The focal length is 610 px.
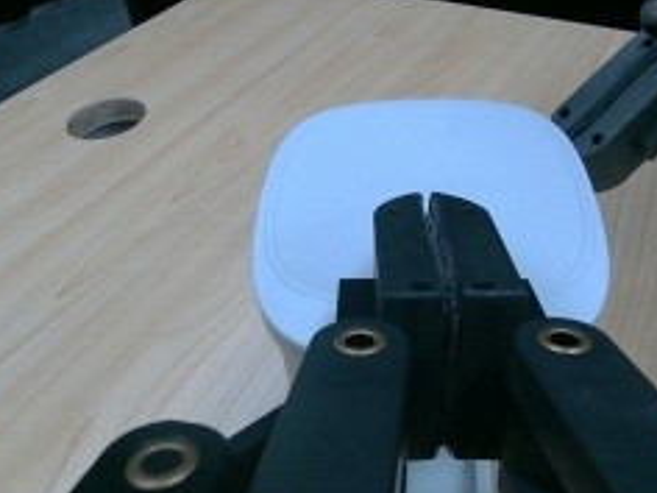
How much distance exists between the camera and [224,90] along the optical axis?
1.387 feet

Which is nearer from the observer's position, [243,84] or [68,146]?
[68,146]

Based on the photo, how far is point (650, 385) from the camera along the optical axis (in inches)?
2.49

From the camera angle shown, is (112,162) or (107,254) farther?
(112,162)

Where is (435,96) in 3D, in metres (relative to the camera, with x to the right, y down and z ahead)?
(0.070, -0.097, 0.388)

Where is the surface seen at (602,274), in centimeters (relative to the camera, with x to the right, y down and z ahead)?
(4.6, 0.5, 9.8)

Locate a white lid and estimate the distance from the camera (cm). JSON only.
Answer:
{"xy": [352, 185], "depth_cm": 12.8}

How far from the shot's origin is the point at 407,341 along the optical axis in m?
0.075

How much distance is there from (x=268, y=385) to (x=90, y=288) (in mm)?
108

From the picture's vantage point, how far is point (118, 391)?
249 millimetres

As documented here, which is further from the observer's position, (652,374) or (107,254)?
(107,254)

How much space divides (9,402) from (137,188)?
13.8cm

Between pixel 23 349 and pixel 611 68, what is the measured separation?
253 millimetres

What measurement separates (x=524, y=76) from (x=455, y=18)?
0.104 metres

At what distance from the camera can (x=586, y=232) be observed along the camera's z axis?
0.349 ft

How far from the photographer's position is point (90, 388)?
251 millimetres

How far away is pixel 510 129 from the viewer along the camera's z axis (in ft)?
0.466

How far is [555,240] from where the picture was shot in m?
0.106
